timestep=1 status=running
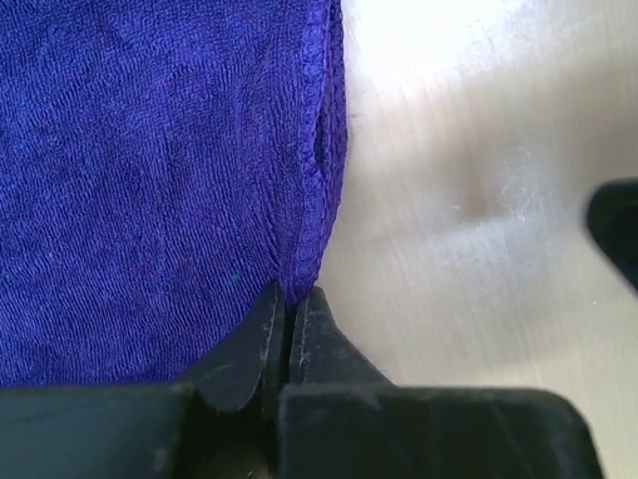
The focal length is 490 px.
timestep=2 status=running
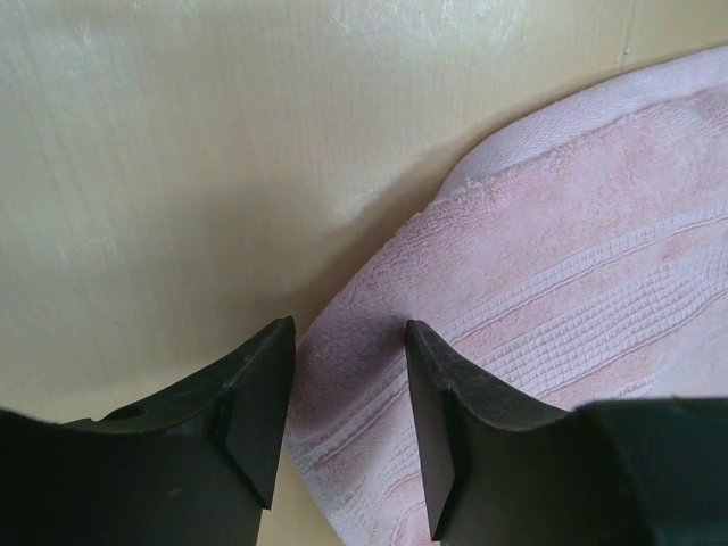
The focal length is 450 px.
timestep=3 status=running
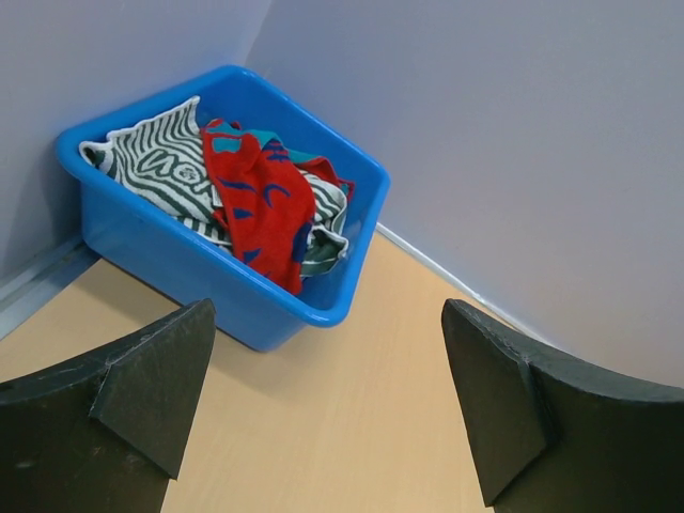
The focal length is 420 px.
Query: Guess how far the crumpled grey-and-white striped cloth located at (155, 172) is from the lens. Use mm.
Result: About 453 millimetres
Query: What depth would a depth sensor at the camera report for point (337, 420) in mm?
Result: About 482 millimetres
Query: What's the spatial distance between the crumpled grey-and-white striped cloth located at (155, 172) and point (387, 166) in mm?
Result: About 429 millimetres
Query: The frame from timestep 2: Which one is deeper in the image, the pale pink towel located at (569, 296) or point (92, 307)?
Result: The pale pink towel located at (569, 296)
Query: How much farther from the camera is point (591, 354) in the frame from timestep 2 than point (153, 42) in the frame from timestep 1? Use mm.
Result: 55 millimetres
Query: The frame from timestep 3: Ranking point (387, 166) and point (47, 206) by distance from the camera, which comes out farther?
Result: Point (387, 166)
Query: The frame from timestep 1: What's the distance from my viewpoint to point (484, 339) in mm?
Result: About 159 millimetres
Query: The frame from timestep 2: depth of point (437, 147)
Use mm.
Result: About 147 millimetres
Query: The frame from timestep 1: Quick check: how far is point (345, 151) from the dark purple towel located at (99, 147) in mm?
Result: About 68 millimetres
